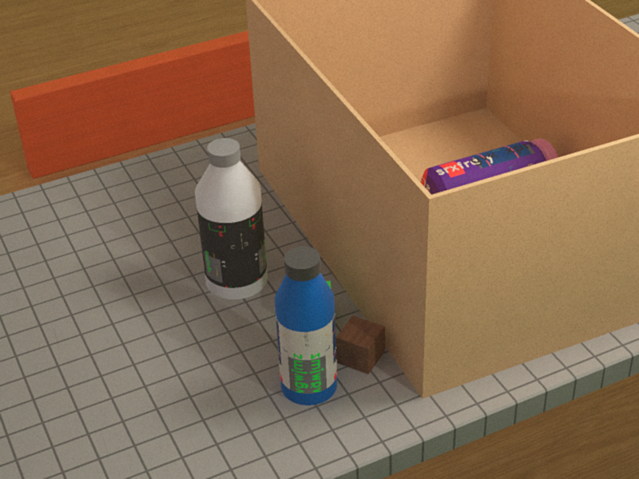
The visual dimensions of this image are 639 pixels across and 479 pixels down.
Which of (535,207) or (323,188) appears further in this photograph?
(323,188)

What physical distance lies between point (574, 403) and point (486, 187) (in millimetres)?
1309

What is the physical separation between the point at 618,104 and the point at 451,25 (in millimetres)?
248

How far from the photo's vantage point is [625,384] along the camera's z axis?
7.041 ft

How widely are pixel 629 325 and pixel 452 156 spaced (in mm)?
322

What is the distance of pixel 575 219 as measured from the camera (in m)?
0.962

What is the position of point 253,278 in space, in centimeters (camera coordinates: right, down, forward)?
(-6.5, 3.8, 112.0)

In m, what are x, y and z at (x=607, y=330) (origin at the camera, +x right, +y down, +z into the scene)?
(0.270, 0.085, 1.069)

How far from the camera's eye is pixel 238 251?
109.2cm

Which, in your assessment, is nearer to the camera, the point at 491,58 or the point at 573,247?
the point at 573,247

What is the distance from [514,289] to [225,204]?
277mm

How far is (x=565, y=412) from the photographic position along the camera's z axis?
82.49 inches

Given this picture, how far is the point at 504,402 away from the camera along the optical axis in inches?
39.65

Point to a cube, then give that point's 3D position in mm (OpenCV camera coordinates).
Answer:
(360, 344), at (37, 94, 1023)

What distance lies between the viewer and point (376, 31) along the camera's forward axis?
125.9cm

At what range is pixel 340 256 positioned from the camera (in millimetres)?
1118

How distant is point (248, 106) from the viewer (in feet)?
9.534

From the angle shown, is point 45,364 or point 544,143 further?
point 544,143
